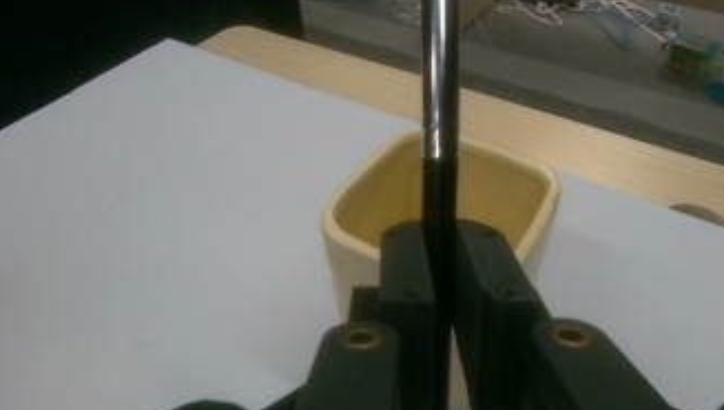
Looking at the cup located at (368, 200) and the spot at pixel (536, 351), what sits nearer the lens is the spot at pixel (536, 351).
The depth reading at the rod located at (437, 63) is 8.4 cm.
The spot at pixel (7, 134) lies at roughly 45.2 cm from the camera.
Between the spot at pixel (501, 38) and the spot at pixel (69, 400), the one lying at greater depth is the spot at pixel (501, 38).
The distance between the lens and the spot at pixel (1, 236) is 36.0 cm.
